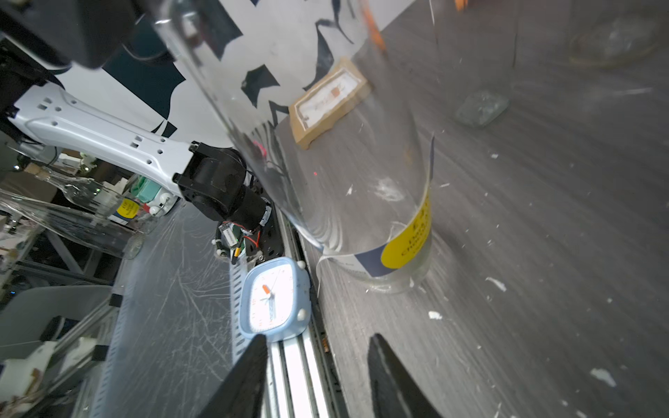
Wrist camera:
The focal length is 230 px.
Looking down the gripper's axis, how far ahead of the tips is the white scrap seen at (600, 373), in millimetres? 34 millimetres ahead.
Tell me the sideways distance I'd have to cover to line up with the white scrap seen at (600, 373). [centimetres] 18.6 centimetres right, roughly.
